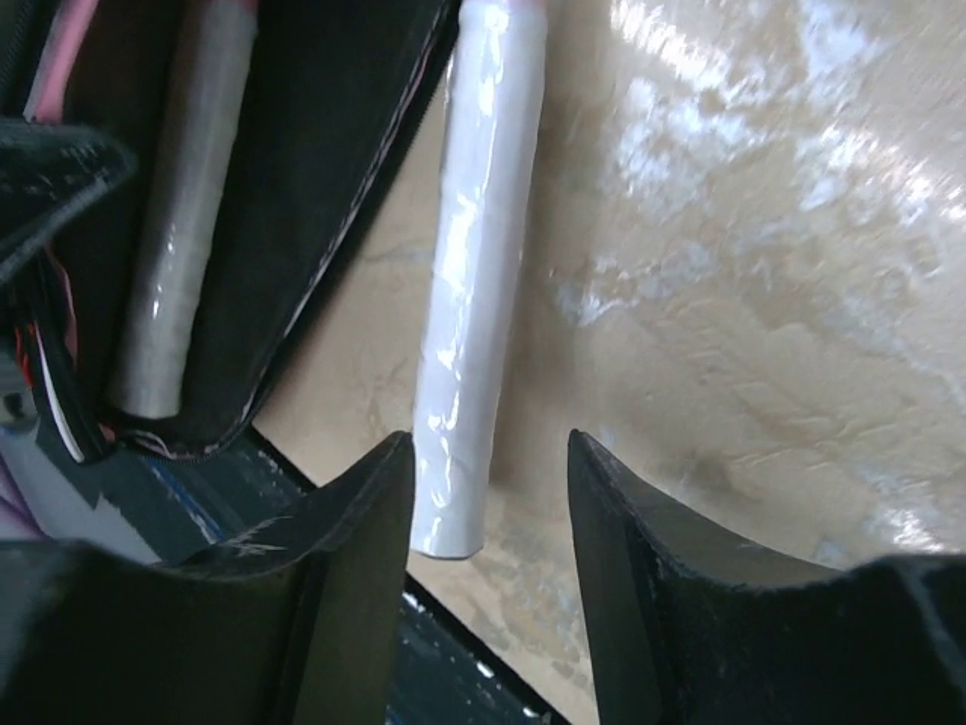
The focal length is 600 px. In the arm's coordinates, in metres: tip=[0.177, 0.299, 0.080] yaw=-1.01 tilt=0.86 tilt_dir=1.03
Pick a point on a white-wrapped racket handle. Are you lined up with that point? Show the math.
White-wrapped racket handle: at (501, 46)
Going straight down, the gripper lands at: (579, 399)
Gap right in the image ≈ -0.008 m
Gap up in the image ≈ 0.103 m
Image right, in the arm's axes = (cos(yaw), sin(yaw)) = (cos(-1.01), sin(-1.01)) = (0.532, -0.847)
Image up, in the arm's axes = (-sin(yaw), cos(yaw)) = (0.847, 0.532)
Move = gap right * image right + gap up * image up = -0.008 * (0.532, -0.847) + 0.103 * (0.847, 0.532) = (0.083, 0.062) m
Target = tip + move = (0.177, 0.299) + (0.083, 0.062) = (0.260, 0.361) m
Length of the move = sqrt(0.083^2 + 0.062^2) = 0.104 m
Lined up (within 0.02 m)? 0.104 >= 0.02, so no
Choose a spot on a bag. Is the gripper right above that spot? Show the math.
Bag: at (347, 71)
Going straight down, the gripper lands at: (579, 399)
Gap right in the image ≈ -0.083 m
Gap up in the image ≈ 0.117 m
Image right, in the arm's axes = (cos(yaw), sin(yaw)) = (cos(-1.01), sin(-1.01)) = (0.532, -0.847)
Image up, in the arm's axes = (-sin(yaw), cos(yaw)) = (0.847, 0.532)
Move = gap right * image right + gap up * image up = -0.083 * (0.532, -0.847) + 0.117 * (0.847, 0.532) = (0.055, 0.133) m
Target = tip + move = (0.177, 0.299) + (0.055, 0.133) = (0.232, 0.432) m
Length of the move = sqrt(0.055^2 + 0.133^2) = 0.144 m
Lined up (within 0.02 m)? 0.144 >= 0.02, so no
